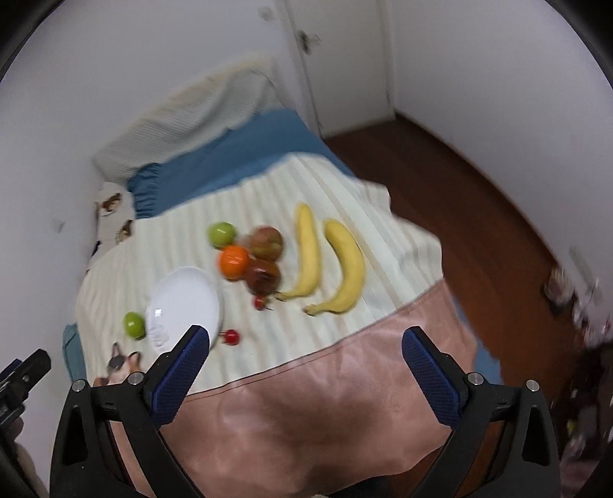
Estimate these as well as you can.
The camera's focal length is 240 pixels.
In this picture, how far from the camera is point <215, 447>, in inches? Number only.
10

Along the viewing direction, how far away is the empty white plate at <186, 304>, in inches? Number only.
16

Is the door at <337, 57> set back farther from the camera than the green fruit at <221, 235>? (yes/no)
yes

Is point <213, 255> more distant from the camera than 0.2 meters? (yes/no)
yes

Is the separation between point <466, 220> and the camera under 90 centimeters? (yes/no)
no

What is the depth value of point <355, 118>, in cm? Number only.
173

